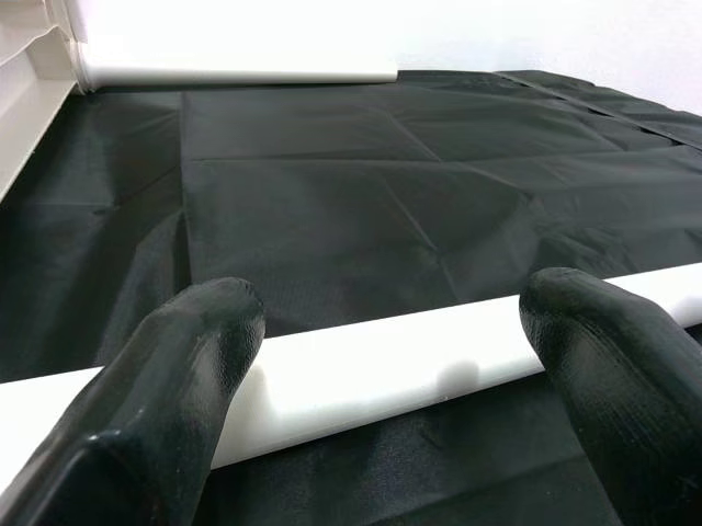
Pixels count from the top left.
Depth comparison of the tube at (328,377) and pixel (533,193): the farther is pixel (533,193).
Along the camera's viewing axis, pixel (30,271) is 8.0 inches out.
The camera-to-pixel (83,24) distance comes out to 18.4 inches.
